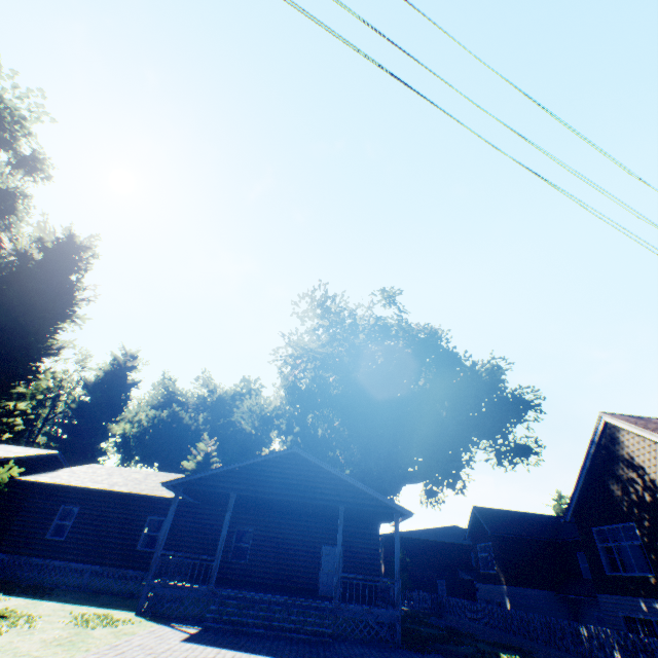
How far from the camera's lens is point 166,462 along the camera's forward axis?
177 feet

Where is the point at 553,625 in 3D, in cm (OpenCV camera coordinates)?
(1134, 1497, 1661)

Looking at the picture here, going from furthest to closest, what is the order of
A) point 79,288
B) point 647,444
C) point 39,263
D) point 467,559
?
point 467,559, point 647,444, point 79,288, point 39,263

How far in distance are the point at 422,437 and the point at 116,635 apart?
30.6 meters

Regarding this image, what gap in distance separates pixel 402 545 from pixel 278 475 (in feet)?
131

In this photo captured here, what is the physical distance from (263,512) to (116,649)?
1138cm

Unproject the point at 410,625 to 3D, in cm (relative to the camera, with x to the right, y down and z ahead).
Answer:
(474, 1721, 1909)

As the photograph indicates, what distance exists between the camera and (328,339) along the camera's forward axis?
32.6m

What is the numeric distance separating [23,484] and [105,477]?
490cm

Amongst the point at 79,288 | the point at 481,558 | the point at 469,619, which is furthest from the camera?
the point at 481,558

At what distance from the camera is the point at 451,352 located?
35062mm

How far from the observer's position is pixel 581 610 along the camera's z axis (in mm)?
23953

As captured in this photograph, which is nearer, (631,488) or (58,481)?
(631,488)

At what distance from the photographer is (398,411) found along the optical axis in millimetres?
33625

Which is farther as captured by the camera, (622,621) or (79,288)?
(622,621)

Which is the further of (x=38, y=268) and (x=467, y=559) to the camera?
(x=467, y=559)

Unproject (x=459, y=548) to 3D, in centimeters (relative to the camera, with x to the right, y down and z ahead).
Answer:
(1812, 3059, 4584)

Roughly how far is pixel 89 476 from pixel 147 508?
501cm

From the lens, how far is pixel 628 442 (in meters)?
16.3

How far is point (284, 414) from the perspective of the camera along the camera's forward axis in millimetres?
31391

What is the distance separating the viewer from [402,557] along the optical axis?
4100 cm

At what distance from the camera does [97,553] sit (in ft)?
57.5

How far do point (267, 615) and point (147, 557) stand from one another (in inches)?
374
